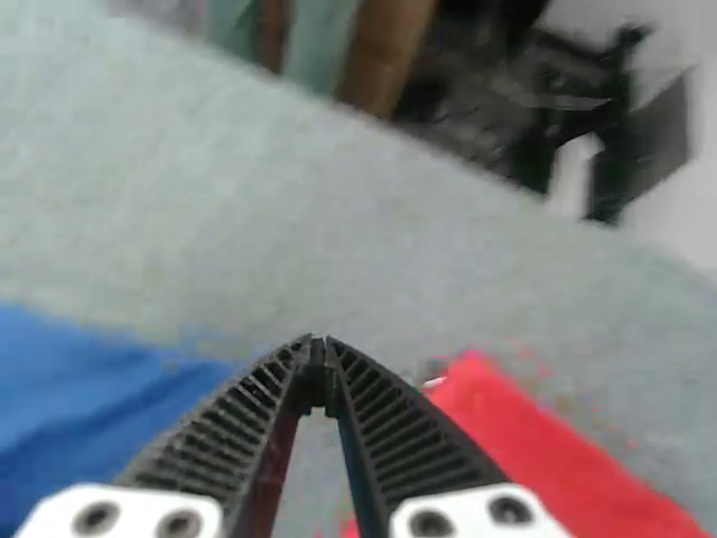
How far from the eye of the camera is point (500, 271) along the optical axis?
378 millimetres

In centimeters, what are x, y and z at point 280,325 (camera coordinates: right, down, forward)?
(-4.8, 4.1, 33.8)

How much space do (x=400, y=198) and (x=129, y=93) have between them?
8.58 inches

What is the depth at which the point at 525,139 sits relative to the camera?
134.4 cm

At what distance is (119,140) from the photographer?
1.209 ft

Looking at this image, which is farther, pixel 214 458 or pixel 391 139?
pixel 391 139

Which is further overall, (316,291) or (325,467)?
(316,291)

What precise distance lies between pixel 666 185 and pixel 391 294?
33.09 inches

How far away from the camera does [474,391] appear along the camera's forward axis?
0.293m

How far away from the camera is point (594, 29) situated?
1.381 meters

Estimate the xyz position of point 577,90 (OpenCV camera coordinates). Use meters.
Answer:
(0.615, -0.476, 1.401)

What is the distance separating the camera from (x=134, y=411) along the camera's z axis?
0.304m

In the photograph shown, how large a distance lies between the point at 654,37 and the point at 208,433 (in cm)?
148.8

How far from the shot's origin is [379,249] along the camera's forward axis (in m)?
0.369

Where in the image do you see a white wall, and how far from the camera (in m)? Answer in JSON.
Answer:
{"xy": [683, 223], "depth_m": 0.869}

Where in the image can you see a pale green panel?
(316,33)

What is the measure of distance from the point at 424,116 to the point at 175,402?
1171mm

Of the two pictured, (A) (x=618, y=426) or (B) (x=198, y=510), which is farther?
(A) (x=618, y=426)

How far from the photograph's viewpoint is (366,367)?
11.7 centimetres
